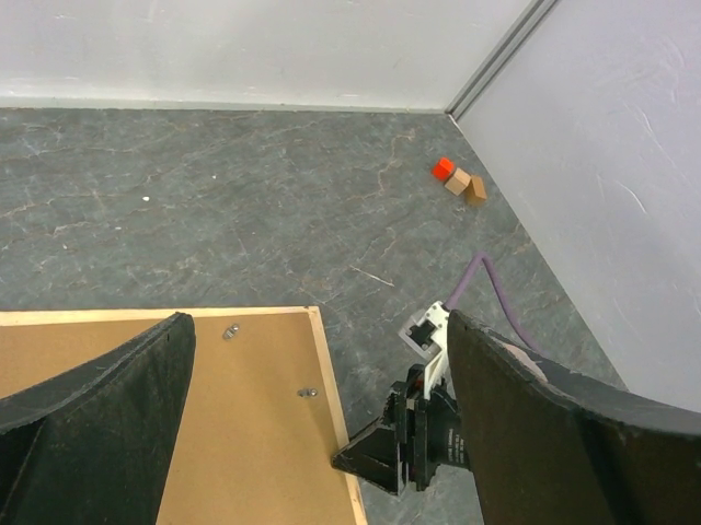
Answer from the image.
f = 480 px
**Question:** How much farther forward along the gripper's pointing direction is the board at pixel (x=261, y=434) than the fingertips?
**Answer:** 9.2 cm.

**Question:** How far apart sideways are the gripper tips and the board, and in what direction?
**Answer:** Left 6.3 cm.

